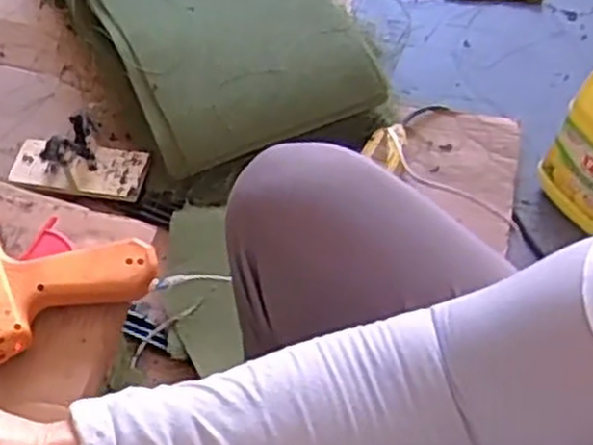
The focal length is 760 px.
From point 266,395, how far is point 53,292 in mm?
256

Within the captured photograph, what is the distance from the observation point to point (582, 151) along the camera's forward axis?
3.159 feet

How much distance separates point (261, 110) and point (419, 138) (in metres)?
0.231

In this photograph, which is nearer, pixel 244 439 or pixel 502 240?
pixel 244 439

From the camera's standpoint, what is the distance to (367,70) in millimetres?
1065

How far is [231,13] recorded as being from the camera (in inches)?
43.69

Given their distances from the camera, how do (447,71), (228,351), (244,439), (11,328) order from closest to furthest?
1. (244,439)
2. (11,328)
3. (228,351)
4. (447,71)

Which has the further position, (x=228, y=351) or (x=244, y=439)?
(x=228, y=351)

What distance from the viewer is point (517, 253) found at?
1008 millimetres

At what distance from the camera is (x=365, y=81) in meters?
1.065

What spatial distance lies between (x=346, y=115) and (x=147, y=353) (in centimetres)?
42.1

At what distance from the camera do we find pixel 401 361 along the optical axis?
15.69 inches

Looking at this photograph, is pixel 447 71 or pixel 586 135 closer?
pixel 586 135

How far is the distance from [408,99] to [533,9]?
0.931ft

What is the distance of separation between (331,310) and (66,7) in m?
0.830

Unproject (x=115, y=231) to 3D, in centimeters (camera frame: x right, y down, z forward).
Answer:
(-15.3, 0.8, 63.0)

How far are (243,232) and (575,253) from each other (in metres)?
0.215

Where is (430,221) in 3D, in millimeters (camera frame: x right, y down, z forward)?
(89, -2, 543)

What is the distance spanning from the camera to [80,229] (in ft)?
2.047

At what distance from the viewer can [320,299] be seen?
0.525 metres

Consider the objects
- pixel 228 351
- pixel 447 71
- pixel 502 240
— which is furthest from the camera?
pixel 447 71

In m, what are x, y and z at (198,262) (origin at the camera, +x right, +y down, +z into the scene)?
(-0.123, 0.050, 0.950)

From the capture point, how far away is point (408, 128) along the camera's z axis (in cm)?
110.8
